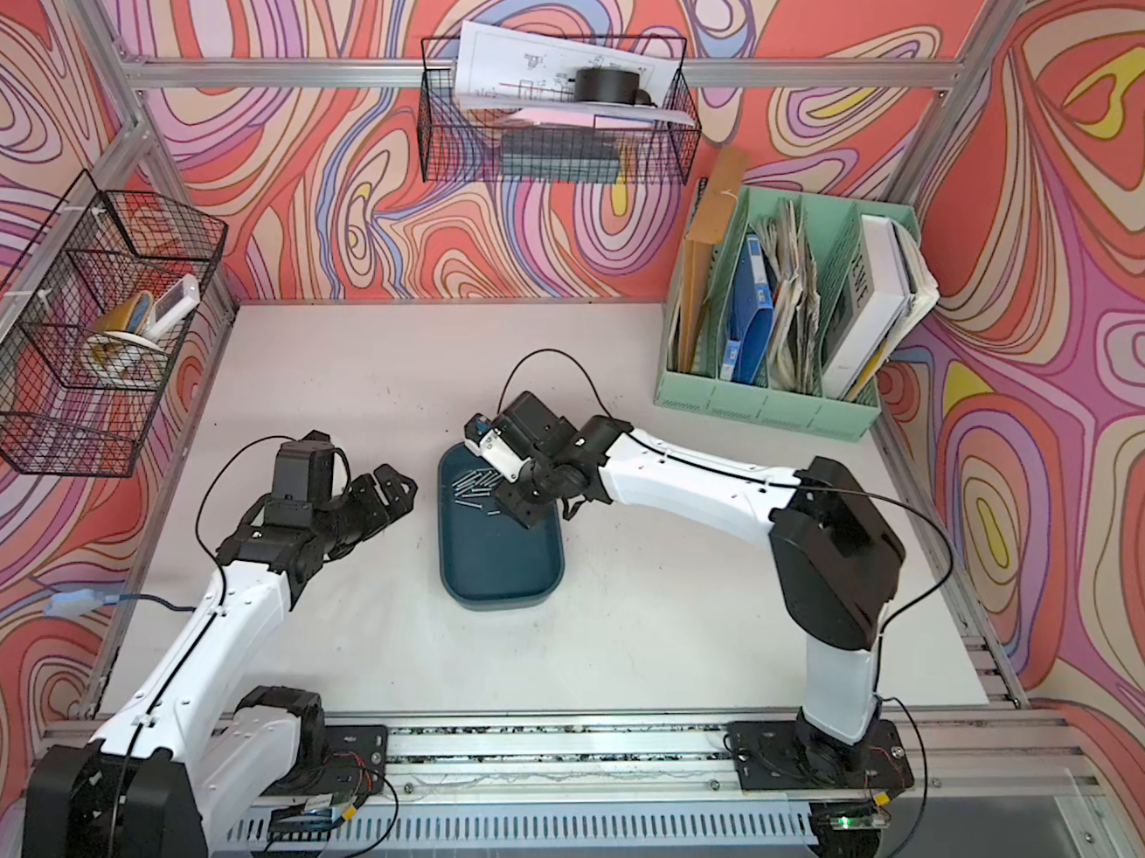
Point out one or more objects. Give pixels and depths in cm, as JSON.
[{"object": "white book", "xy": [893, 283], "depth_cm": 88.4}, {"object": "black tape roll", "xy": [611, 86], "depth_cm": 83.4}, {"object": "aluminium base rail", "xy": [528, 784], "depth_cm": 73.9}, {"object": "blue folder", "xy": [741, 357], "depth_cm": 99.8}, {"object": "brown folder", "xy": [717, 207], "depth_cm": 87.9}, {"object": "white paper sheets", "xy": [497, 68], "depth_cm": 87.4}]
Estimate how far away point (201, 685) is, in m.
0.46
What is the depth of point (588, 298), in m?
1.26
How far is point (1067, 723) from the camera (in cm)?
77.4
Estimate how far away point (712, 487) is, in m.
0.55
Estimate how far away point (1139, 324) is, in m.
0.67
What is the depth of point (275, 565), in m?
0.57
